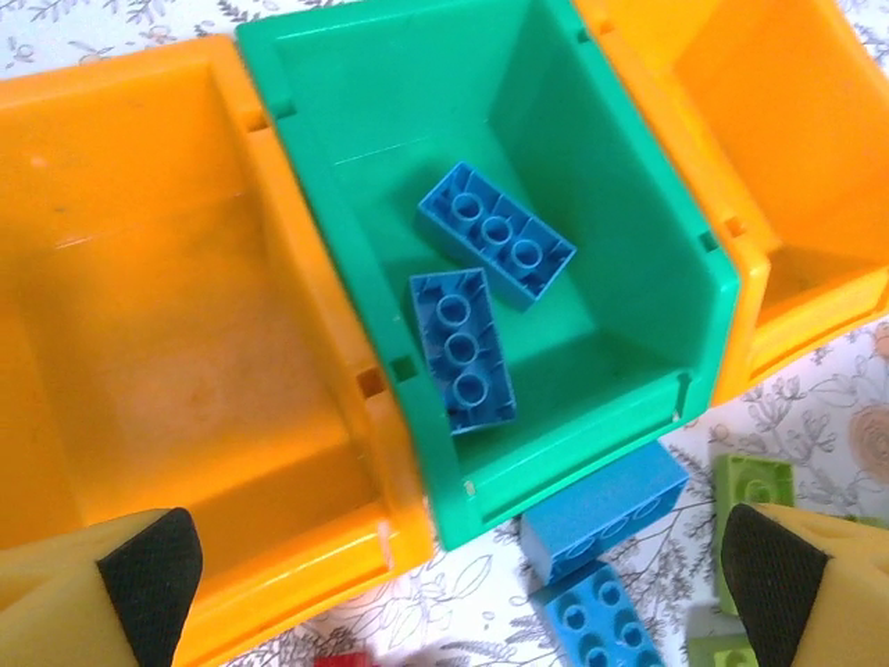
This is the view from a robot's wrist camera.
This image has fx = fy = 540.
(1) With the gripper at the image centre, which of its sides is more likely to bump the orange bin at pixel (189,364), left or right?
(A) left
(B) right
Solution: A
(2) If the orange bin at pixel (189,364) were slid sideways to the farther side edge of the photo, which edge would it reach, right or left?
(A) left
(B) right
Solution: B
